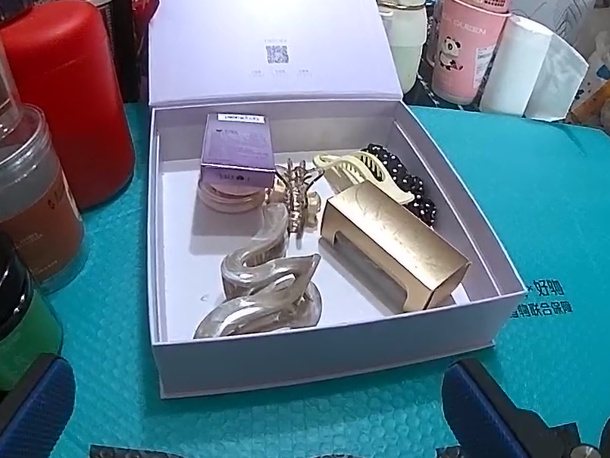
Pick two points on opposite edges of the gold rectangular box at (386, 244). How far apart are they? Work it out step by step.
Actual size: about 10.6 cm
Endpoints: (329, 197), (449, 296)
Apparent size = sqrt((449 - 329)^2 + (296 - 197)^2) = 156 px
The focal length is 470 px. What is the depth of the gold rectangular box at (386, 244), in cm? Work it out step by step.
Distance from the camera = focal length * actual size / apparent size = 470 * 10.6 / 156 = 31.9 cm
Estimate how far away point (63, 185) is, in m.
0.29
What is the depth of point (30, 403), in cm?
8.8
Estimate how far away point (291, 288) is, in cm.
27.2
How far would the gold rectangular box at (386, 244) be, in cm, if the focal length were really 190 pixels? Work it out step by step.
Distance from the camera = focal length * actual size / apparent size = 190 * 10.6 / 156 = 12.9 cm
